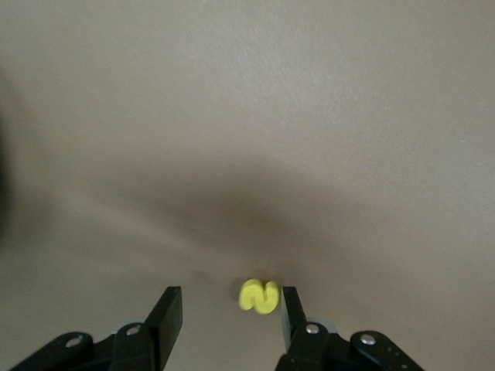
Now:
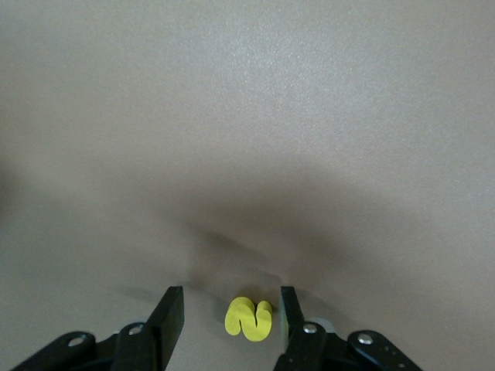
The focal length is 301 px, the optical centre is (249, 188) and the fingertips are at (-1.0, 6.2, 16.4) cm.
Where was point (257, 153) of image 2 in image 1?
[252, 155]
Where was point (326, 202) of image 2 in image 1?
[318, 201]
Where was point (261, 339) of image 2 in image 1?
[270, 311]
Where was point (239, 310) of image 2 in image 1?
[250, 290]
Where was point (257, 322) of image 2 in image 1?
[266, 299]
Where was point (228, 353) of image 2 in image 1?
[243, 325]
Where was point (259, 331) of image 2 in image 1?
[268, 305]
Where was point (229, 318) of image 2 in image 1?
[242, 296]
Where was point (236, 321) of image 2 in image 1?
[248, 299]
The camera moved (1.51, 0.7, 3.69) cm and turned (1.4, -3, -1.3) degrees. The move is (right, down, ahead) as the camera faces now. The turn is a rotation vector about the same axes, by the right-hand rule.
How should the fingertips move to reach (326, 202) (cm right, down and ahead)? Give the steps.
Match in image 1: (318, 201)
Lens distortion: small, but there's too little parallax to triangulate reliably
Depth by eye ≈ 14.9 cm
Right of the camera = (x - centre x) * depth / focal length = (326 - 249) * 14.9 / 301 = 3.8 cm
Down from the camera = (y - centre y) * depth / focal length = (202 - 188) * 14.9 / 301 = 0.7 cm
From the fingertips = (right, down, depth) - fingertips = (3.8, 0.7, 14.9) - (-1.0, 6.2, 16.4) = (4.8, -5.5, -1.5) cm
Between the fingers? no
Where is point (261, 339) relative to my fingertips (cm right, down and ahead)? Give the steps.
Match in image 1: (270, 311)
Lens distortion: small
With the camera's turn undone = (270, 311) rotated by (-1.4, 3, 1.3) degrees = (283, 321)
Parallax in x = 283 - 261 = 22 px
Pixels from centre = 283 - 249 = 34 px
Depth = (focal length * move right - pixels from centre * move ahead) / parallax = (301 * 1.51 - 34 * 3.69) / 22 = (454.51 - 125.46) / 22 = 329.05 / 22 = 15.0 cm
Right of the camera = (x - centre x) * depth / focal length = (261 - 249) * 15.0 / 301 = 0.6 cm
Down from the camera = (y - centre y) * depth / focal length = (339 - 188) * 15.0 / 301 = 7.5 cm
From the fingertips = (right, down, depth) - fingertips = (0.6, 7.5, 15.0) - (-1.0, 6.2, 16.4) = (1.6, 1.3, -1.4) cm
Between the fingers? maybe
